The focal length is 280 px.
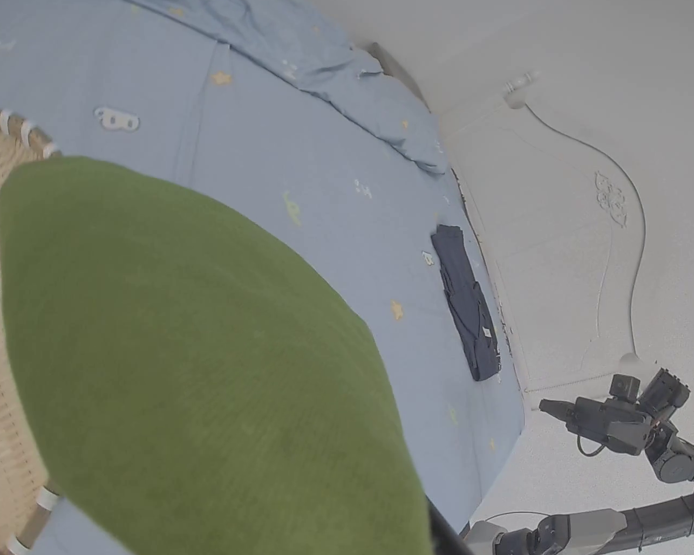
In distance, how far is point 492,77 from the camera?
1171 mm

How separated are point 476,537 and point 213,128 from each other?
80.4cm

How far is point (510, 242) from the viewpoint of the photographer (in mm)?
1014

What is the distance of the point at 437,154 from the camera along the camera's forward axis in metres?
0.882

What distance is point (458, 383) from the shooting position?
53.3cm

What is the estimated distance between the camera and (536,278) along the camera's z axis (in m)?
0.922

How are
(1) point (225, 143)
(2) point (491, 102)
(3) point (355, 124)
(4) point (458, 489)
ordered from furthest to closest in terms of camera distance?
(2) point (491, 102) > (3) point (355, 124) > (4) point (458, 489) > (1) point (225, 143)

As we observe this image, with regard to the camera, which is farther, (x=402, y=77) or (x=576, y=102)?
(x=402, y=77)

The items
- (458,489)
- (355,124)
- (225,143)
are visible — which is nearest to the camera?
(225,143)

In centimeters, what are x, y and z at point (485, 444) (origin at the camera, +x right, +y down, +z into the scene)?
(32.5, 38.5, 53.1)

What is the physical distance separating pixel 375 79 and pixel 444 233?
0.471 metres

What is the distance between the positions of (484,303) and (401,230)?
408 mm

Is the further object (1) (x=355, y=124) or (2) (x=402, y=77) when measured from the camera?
(2) (x=402, y=77)

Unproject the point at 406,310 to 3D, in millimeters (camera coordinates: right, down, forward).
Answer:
(105, 58, 482)

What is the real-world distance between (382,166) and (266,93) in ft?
1.026

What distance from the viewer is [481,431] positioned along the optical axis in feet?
1.755

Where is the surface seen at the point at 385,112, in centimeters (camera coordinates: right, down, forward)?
(9.1, -43.1, 68.5)

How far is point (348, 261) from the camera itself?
0.417 metres

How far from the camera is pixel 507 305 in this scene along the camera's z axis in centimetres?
98.7

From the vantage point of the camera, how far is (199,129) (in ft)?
1.008

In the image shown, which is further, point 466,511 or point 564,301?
point 564,301

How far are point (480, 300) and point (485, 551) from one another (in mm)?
647

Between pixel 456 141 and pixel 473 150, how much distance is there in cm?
10.8
